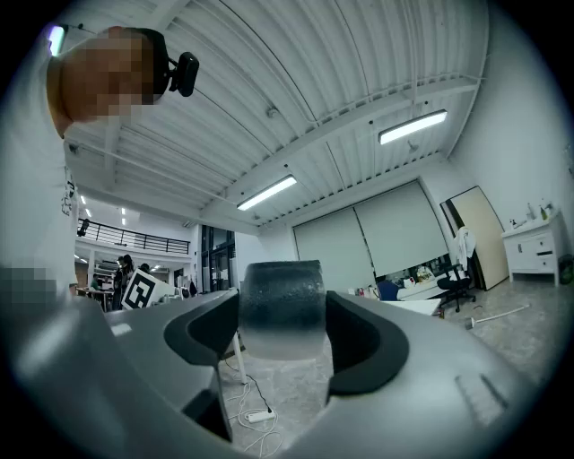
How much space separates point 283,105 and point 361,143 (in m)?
1.447

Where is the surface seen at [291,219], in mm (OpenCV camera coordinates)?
(195, -228, 3925)

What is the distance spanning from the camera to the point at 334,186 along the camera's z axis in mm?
2988

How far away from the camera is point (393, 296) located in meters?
1.776

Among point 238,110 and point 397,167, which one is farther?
point 397,167

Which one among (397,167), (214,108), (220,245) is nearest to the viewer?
(214,108)

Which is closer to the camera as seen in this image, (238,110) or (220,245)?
(238,110)

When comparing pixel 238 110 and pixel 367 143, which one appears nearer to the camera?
pixel 238 110

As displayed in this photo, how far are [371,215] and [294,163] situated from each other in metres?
2.294

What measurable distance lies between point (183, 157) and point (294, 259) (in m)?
3.382

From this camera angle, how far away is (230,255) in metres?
5.794

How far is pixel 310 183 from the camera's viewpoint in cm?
278.1

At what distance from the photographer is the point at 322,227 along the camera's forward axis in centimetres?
367.5

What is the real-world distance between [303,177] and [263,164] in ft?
3.051

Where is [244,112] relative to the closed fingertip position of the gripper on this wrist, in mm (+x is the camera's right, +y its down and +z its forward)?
(-448, -1364, 1142)

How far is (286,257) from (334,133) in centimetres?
325.9

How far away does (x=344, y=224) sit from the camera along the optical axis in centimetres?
334.9

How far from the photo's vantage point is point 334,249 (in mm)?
3378

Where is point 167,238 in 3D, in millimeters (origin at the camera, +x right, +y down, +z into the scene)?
(-7171, 677, 6808)

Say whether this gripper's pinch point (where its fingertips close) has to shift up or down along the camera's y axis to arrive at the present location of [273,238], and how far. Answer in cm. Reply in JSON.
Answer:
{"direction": "down", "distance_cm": 29.8}

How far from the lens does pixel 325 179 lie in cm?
272.5

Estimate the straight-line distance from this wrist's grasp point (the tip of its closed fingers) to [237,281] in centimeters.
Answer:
589.4

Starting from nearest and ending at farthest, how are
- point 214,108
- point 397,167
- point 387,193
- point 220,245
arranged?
point 214,108, point 397,167, point 387,193, point 220,245

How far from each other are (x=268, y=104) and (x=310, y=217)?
2955mm

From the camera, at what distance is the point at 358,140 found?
1.797 metres

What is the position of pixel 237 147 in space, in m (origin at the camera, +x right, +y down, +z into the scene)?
(-0.657, -1.114, 1.687)

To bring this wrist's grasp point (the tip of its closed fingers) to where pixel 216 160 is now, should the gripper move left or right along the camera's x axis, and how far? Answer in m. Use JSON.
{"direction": "left", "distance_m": 1.013}
